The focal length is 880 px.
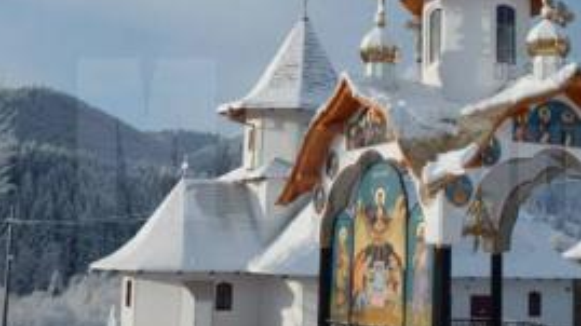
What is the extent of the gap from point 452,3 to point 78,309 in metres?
44.9

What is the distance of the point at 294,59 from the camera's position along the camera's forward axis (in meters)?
30.1

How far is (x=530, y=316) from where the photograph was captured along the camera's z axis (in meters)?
26.0

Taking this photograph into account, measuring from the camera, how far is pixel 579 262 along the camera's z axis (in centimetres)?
2994

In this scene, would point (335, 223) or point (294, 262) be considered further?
point (294, 262)

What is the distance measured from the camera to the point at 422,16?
17.8m

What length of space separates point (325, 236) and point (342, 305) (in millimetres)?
1428

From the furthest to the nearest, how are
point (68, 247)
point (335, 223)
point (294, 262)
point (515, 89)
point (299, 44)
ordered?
point (68, 247)
point (299, 44)
point (294, 262)
point (335, 223)
point (515, 89)

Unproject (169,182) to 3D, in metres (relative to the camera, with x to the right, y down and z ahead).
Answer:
(-9.33, 1.49, 70.47)

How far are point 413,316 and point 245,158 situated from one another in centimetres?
1512

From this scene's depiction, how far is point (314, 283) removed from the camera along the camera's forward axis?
933 inches

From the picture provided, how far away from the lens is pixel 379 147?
15.1 meters

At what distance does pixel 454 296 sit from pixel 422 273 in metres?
10.2

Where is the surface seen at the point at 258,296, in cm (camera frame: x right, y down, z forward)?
(-91, 390, 2616)

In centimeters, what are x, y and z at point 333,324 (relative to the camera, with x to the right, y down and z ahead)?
(87, 317, 1743)

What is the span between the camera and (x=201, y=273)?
25.1 meters

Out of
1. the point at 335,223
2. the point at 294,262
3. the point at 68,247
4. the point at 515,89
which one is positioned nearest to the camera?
the point at 515,89

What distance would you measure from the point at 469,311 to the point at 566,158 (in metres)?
11.5

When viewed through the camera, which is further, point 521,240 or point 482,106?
point 521,240

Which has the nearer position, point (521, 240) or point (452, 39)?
point (452, 39)

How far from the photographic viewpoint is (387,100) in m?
14.6

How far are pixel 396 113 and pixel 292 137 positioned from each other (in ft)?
47.8

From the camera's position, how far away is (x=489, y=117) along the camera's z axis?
13.8 metres
